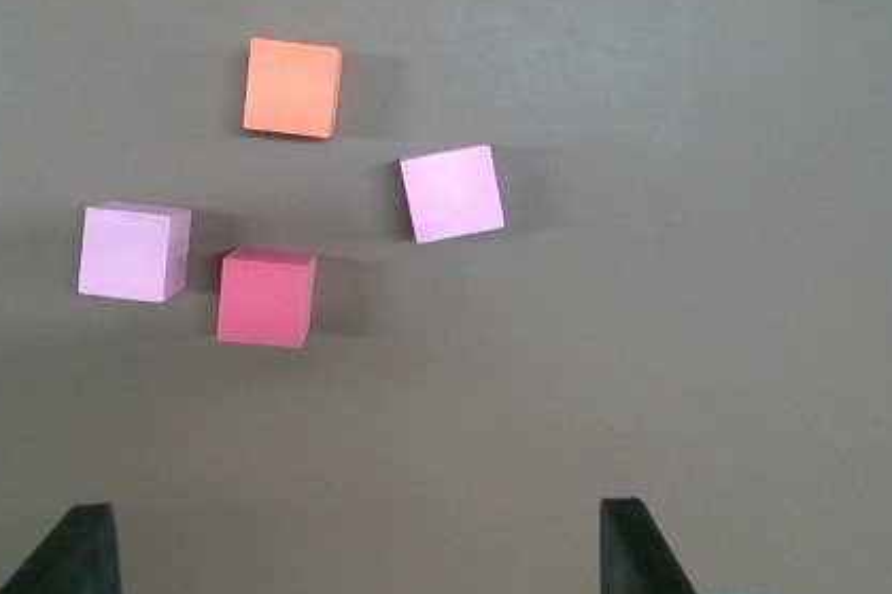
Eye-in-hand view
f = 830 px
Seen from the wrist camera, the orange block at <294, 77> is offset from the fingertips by 6.7 cm to the left.
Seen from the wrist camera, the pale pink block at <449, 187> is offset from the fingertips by 3.8 cm to the right.
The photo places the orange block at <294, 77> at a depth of 55.8 cm.
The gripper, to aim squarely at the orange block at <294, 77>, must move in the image up.
